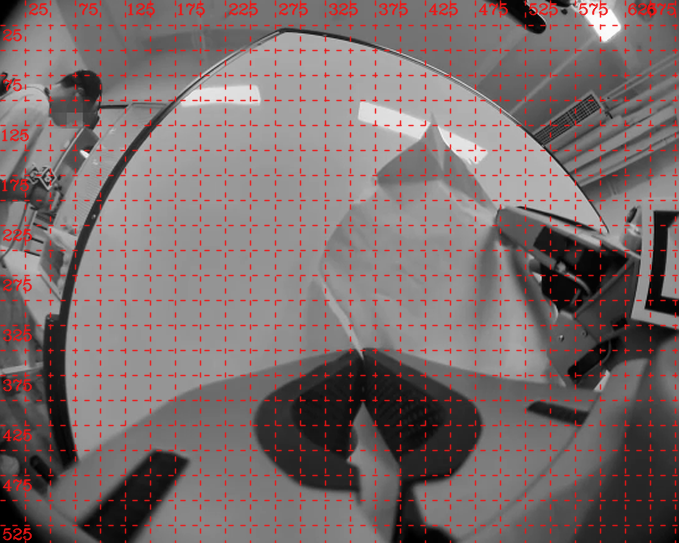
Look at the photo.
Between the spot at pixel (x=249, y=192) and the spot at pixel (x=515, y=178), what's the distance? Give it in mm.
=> 311
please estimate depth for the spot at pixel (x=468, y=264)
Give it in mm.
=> 129
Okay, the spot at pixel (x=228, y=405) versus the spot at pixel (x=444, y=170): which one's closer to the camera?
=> spot at pixel (x=228, y=405)
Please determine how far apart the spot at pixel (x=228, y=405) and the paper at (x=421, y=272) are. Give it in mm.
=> 165
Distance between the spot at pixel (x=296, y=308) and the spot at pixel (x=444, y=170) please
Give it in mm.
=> 167
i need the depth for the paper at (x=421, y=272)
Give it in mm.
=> 125
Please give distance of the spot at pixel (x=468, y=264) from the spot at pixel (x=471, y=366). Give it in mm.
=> 84
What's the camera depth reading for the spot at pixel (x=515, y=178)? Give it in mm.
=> 171
